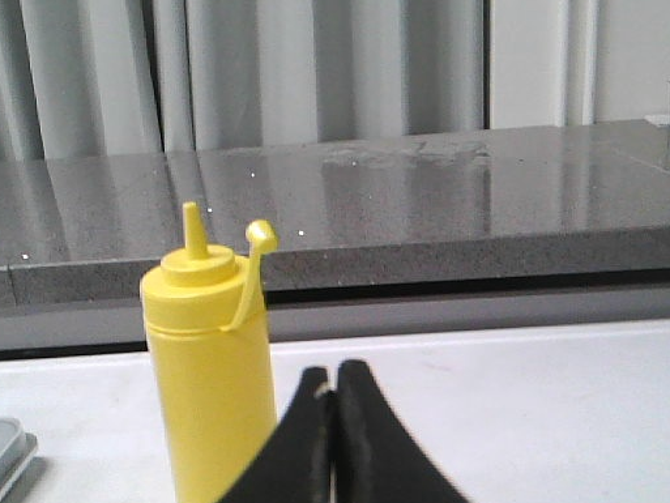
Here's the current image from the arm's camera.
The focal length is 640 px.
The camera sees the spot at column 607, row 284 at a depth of 60.7 cm.
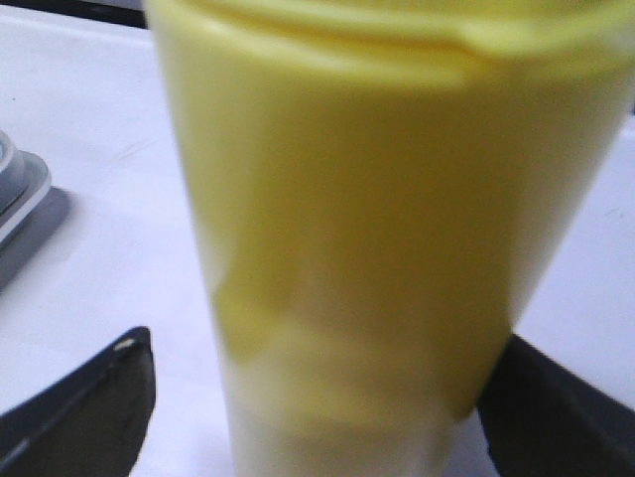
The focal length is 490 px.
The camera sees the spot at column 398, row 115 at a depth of 10.4 cm.
